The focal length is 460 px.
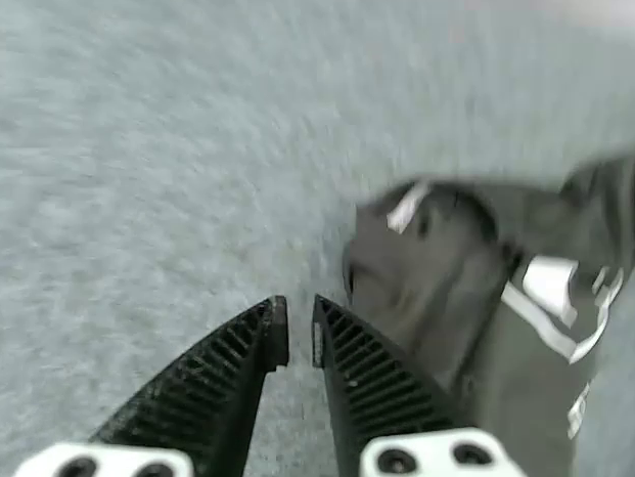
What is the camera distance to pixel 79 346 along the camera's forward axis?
0.205 meters

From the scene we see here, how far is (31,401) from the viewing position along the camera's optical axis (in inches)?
7.59

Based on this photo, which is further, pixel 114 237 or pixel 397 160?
pixel 397 160

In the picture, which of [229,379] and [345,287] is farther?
[345,287]

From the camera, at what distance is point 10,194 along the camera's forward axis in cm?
22.3

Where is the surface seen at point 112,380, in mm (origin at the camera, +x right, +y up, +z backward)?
(-90, -62, -203)

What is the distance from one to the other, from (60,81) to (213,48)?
0.090 m

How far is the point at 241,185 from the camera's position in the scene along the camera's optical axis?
25.8 centimetres

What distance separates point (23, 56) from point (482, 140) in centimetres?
28.5

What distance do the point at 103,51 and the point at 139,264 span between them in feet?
0.433

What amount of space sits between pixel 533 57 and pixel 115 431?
0.400 metres

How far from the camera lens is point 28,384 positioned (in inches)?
7.67

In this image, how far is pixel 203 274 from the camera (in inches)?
9.16

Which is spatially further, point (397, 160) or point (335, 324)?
point (397, 160)

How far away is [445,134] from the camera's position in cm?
31.3

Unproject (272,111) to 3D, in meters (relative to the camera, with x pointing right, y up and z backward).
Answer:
(-0.027, 0.077, -0.282)

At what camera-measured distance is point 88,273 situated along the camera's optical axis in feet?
0.718

